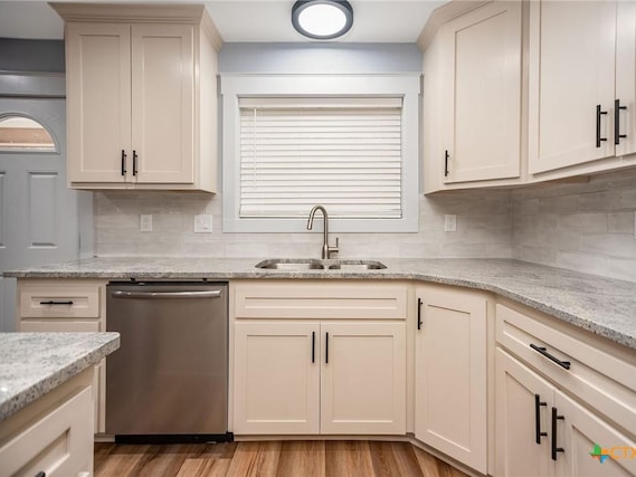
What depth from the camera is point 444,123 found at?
2.02 meters

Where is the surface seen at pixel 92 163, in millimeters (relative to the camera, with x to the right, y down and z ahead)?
(-1319, -438, 2087)

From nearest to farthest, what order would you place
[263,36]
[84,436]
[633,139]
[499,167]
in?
[84,436] < [633,139] < [499,167] < [263,36]

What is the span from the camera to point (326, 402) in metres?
1.80

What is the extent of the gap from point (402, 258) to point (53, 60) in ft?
8.91

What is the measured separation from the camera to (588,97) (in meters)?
1.26

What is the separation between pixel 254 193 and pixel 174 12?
113cm

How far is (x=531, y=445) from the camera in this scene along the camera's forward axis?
1.21 metres

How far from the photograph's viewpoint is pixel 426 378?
1.73 meters

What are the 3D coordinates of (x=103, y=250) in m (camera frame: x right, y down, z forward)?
(-1.46, 0.08, 2.42)

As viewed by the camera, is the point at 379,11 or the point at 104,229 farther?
the point at 104,229

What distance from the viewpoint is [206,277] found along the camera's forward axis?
1.79 metres

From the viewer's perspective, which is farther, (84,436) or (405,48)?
(405,48)

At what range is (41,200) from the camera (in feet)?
7.99

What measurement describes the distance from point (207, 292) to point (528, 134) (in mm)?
1764

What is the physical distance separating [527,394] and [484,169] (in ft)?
3.70

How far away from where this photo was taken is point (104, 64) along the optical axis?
2.06m

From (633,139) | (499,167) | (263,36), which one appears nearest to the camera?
(633,139)

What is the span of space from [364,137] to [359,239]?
716 mm

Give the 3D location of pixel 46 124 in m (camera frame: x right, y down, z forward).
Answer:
(-1.85, -0.78, 2.44)

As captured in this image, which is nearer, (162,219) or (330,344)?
(330,344)

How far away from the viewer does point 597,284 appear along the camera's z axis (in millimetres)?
1411

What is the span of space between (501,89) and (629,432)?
1569 mm
